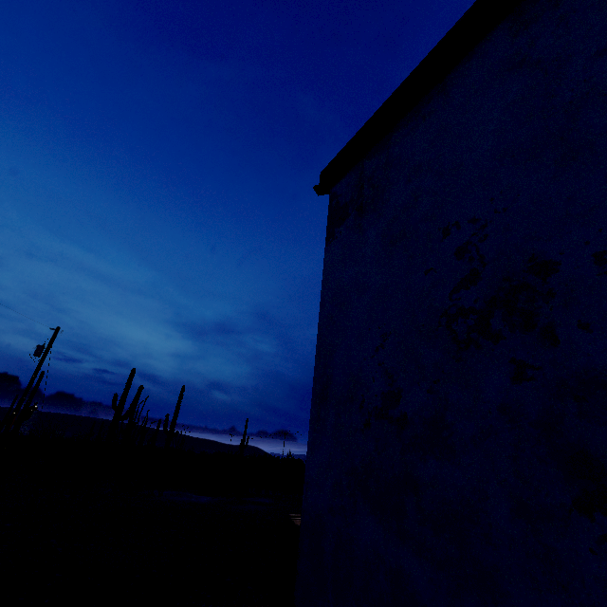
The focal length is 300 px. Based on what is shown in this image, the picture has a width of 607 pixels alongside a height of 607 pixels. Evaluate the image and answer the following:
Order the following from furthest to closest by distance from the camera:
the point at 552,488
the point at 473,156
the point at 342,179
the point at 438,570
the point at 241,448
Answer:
the point at 241,448 > the point at 342,179 > the point at 473,156 > the point at 438,570 > the point at 552,488

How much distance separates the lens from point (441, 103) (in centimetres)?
203

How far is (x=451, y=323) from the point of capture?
1423mm

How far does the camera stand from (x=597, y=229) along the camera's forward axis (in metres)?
1.07

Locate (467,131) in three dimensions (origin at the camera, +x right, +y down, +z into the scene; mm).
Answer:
(942, -991, 1747)

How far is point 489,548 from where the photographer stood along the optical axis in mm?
1024

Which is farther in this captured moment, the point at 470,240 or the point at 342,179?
the point at 342,179

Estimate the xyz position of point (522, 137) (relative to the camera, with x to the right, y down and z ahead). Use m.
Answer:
(1.03, -0.79, 1.44)

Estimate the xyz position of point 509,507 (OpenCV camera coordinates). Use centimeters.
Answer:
(69, 68, 102)

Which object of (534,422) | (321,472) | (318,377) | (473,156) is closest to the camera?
(534,422)

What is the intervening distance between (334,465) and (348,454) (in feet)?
0.45

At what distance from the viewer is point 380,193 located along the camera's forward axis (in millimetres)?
2283

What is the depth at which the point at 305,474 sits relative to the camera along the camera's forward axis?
1.95 metres

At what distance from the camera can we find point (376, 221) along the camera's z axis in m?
2.22

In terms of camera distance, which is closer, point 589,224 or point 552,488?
point 552,488

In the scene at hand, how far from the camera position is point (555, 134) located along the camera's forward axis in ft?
4.28

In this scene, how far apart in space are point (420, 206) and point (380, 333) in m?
0.82

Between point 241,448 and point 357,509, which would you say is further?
point 241,448

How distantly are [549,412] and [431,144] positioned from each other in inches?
67.0

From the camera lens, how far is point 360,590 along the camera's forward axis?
1.37 meters

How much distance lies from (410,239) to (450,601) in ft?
5.40

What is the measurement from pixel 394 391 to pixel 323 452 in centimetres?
65

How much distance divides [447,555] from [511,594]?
0.22 metres
